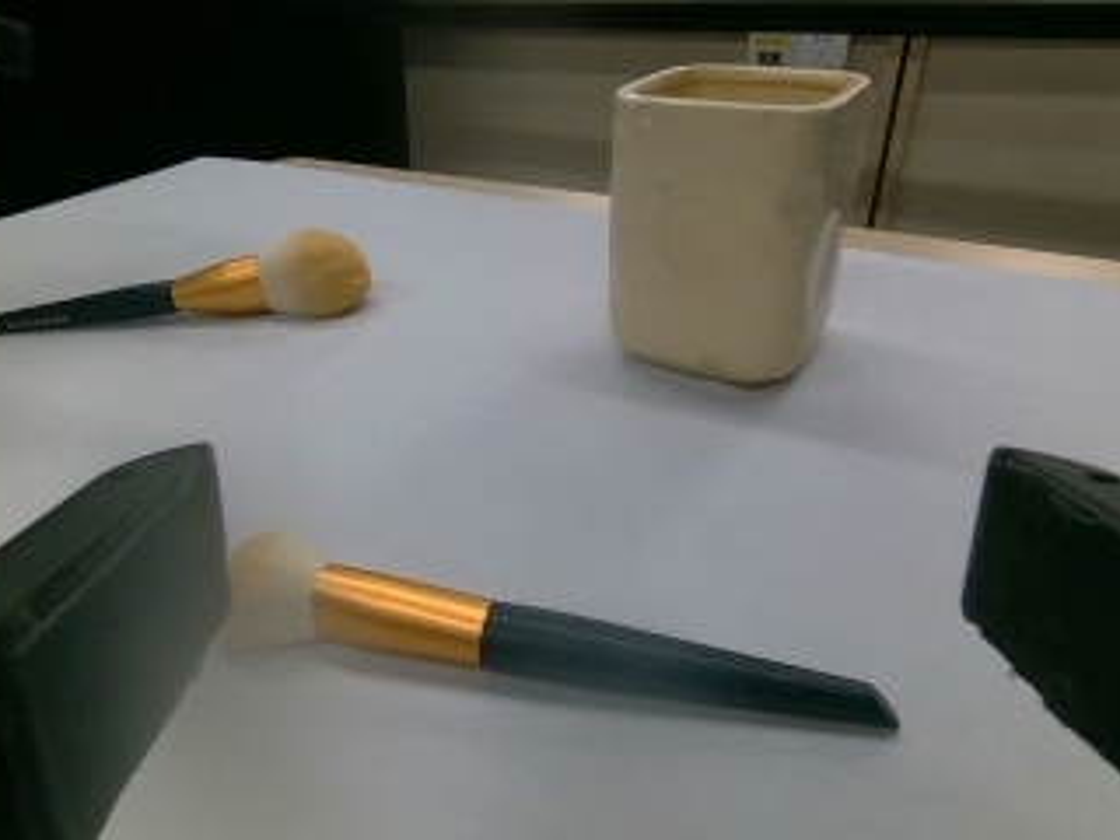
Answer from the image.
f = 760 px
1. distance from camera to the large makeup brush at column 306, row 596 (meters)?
Depth: 0.198 meters.
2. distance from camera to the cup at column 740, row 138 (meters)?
Depth: 0.255 meters.
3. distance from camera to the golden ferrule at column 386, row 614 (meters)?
Depth: 0.194 meters.
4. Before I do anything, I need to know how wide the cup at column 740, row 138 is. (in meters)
Roughly 0.089 meters.
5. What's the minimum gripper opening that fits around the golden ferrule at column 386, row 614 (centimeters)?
1.9 centimeters or so.
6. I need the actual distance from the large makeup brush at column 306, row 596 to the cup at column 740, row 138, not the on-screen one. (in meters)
Looks like 0.200 meters.
